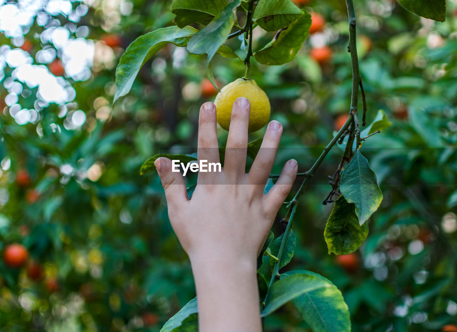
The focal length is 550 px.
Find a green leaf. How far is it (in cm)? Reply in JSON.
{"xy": [145, 54], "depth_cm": 56.4}
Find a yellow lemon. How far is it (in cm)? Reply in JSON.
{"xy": [248, 94], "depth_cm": 59.1}
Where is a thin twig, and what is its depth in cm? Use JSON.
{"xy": [364, 104], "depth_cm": 60.1}
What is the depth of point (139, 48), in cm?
56.8
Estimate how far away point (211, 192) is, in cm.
56.0
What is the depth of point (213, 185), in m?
0.56
